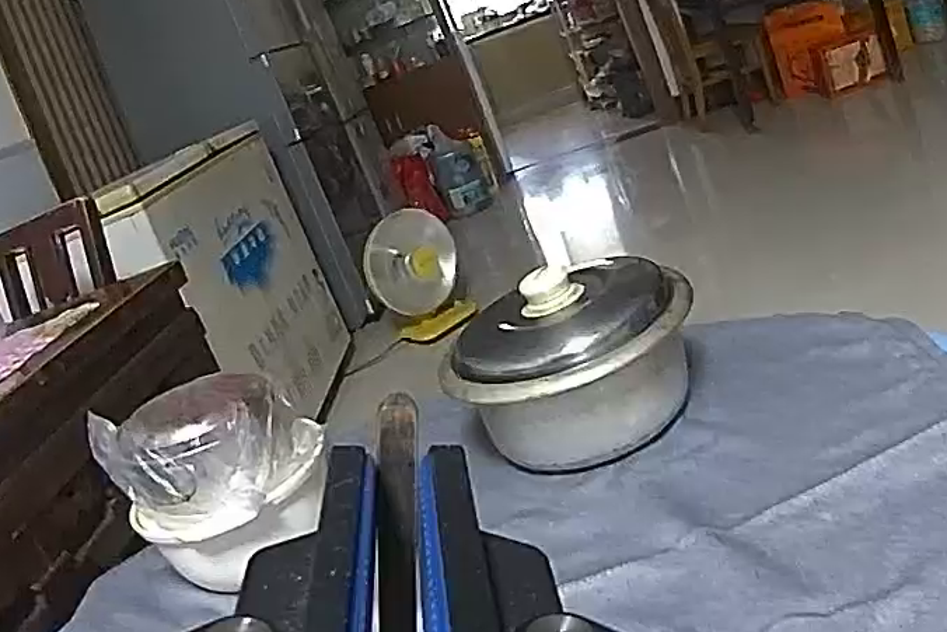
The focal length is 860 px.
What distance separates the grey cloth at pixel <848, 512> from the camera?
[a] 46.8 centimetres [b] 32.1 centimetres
[a] 46.8 centimetres
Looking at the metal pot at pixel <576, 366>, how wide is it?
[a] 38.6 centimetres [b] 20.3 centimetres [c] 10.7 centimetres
[b] 20.3 centimetres
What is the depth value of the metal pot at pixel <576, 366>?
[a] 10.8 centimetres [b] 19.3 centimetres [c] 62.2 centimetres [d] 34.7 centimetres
[c] 62.2 centimetres
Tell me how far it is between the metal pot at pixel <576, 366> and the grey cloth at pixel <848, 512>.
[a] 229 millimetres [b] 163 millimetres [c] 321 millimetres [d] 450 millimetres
[a] 229 millimetres
